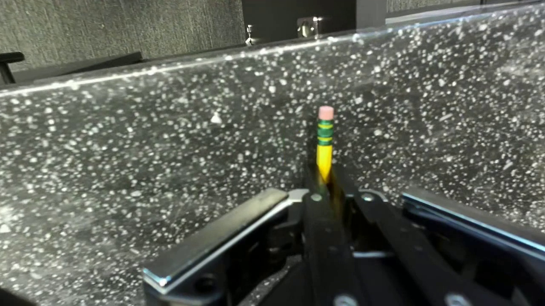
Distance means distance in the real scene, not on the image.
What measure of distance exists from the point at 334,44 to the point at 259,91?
0.05m

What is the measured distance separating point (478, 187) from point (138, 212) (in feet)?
0.71

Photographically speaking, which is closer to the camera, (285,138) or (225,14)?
(285,138)

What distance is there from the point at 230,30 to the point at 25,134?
880 millimetres

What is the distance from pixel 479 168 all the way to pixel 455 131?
0.109 feet

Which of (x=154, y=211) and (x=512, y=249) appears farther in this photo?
(x=154, y=211)

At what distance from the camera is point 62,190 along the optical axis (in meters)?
0.17

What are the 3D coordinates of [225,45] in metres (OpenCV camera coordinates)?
(-0.147, -0.338, 0.972)

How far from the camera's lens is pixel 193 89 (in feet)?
0.53

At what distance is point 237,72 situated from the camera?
6.33 inches

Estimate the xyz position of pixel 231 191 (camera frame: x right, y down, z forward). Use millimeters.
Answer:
(-25, 22, 185)

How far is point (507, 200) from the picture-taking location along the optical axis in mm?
213

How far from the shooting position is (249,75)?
16.3 centimetres

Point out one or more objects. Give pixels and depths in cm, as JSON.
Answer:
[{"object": "eraser", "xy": [326, 113], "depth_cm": 16.0}, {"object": "pencil", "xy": [324, 157], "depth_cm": 16.4}]

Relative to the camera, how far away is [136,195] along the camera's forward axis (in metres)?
0.18

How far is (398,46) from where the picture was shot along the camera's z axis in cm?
16.8

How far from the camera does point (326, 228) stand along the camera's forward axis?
97 millimetres

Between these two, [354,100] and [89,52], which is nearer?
[354,100]
